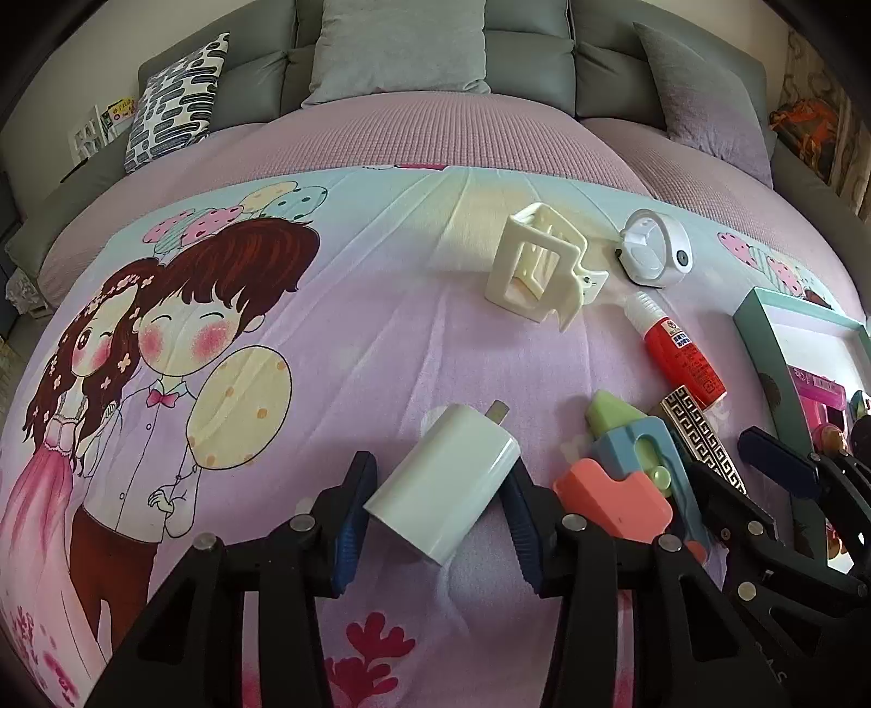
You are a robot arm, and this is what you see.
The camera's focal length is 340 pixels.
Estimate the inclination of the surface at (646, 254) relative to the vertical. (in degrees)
75 degrees.
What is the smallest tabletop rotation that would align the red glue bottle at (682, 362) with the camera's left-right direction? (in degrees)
65 degrees.
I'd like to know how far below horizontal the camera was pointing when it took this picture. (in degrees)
55 degrees.
